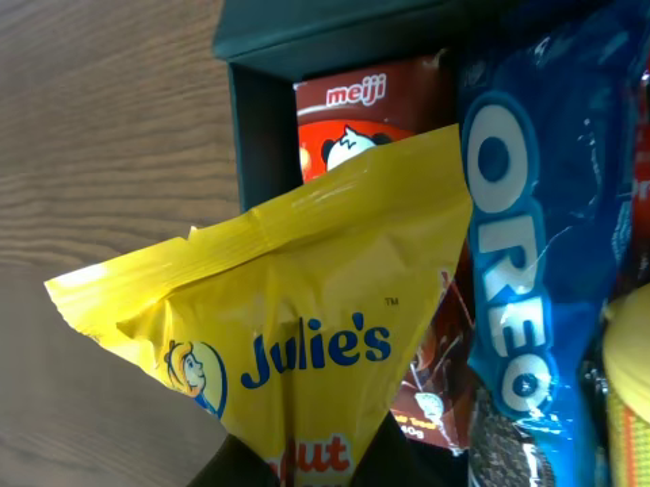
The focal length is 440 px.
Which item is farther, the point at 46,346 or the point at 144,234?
the point at 46,346

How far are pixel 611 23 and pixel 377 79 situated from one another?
64 mm

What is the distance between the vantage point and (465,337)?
0.516 feet

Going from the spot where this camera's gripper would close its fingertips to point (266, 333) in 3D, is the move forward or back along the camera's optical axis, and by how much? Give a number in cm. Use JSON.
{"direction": "back", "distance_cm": 2.0}

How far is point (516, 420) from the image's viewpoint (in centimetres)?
12.6

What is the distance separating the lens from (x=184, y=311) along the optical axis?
80 millimetres

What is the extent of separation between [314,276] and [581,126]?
8.2 cm

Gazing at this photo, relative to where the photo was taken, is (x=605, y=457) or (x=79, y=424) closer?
(x=605, y=457)

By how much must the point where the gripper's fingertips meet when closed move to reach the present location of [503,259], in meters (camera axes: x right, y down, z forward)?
(0.052, -0.030, 0.027)

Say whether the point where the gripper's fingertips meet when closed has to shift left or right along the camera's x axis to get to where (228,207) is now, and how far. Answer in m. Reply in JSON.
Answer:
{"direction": "left", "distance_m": 0.053}

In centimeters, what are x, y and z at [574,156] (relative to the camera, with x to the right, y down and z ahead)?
(6.4, -2.2, 11.4)

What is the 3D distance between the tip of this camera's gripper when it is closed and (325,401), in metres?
0.024

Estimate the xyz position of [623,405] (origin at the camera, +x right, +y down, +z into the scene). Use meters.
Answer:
(0.077, 0.042, 0.115)

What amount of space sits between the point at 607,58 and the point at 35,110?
375mm

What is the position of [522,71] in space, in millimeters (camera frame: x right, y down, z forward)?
(52, -46, 118)

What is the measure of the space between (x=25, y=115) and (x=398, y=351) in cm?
38.6

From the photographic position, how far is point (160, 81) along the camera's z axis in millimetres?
267

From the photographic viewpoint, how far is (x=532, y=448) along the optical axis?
0.413 ft

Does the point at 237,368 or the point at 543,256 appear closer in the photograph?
the point at 237,368

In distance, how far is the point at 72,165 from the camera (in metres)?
0.322

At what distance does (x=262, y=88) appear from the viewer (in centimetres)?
15.7

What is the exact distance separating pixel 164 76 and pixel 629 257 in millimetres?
254

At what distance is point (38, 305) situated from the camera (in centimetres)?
37.4

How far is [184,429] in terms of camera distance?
1.007 ft

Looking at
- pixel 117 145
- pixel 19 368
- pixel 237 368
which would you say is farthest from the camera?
pixel 19 368

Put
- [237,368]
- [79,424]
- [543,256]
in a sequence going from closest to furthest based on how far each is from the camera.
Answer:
1. [237,368]
2. [543,256]
3. [79,424]

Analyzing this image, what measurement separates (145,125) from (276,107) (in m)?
0.154
